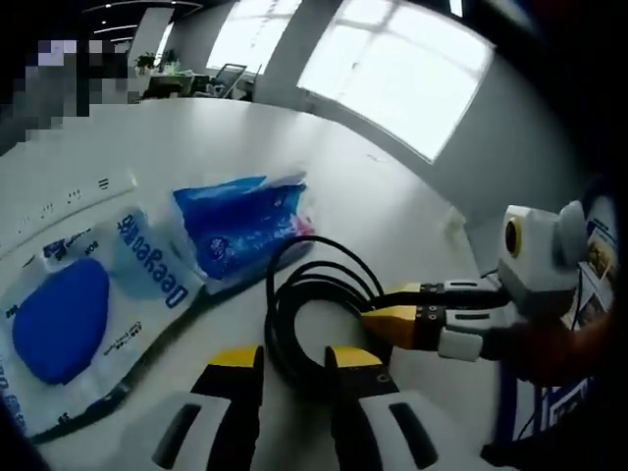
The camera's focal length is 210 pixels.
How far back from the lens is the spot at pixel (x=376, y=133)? 1.702m
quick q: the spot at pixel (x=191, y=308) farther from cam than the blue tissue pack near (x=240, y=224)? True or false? false
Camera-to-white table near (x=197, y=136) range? 0.312m
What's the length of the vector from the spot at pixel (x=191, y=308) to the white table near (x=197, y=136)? 0.331m
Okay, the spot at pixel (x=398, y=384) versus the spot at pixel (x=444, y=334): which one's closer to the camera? the spot at pixel (x=444, y=334)
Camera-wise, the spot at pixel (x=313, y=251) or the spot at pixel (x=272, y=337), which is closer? the spot at pixel (x=272, y=337)
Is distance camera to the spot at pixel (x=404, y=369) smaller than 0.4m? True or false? true
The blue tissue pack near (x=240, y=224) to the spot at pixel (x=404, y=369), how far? 0.199m
